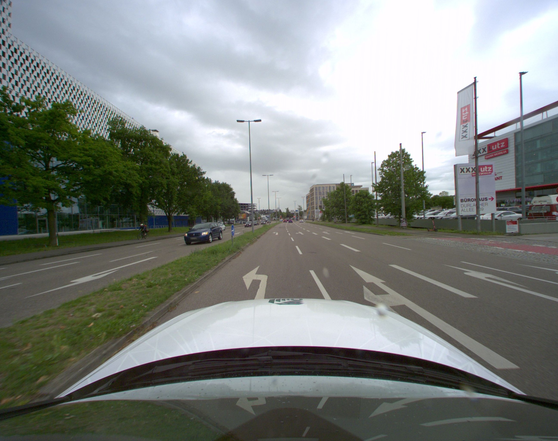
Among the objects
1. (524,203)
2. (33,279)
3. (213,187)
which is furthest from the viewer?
(213,187)

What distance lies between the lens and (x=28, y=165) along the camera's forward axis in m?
15.0

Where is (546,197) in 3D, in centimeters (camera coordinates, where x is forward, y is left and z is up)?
(1764, -2227, 178)

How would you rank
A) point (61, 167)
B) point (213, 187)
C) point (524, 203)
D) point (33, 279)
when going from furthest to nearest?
1. point (213, 187)
2. point (61, 167)
3. point (524, 203)
4. point (33, 279)

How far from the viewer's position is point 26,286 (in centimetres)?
552

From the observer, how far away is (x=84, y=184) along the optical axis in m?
18.1

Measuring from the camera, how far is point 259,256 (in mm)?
8657

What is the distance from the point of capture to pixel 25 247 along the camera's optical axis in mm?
17623

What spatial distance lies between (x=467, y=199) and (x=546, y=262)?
11.7m

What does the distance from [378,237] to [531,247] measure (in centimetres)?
815

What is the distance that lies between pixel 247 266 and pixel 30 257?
14722mm

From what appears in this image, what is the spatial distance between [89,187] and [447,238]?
2905cm

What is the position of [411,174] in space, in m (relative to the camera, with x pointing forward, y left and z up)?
(24.45, -15.07, 5.17)

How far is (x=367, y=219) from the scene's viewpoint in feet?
124

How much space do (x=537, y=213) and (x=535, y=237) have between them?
377 inches

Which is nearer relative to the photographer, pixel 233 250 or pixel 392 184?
pixel 233 250

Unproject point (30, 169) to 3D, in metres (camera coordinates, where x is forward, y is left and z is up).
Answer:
(14.50, 17.52, 3.41)

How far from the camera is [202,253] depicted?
8.76 meters

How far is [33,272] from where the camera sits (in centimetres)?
753

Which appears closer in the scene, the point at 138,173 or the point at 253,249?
the point at 253,249

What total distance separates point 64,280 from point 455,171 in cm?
2422

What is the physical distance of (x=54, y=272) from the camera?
24.1 feet

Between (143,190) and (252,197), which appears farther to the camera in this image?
(143,190)
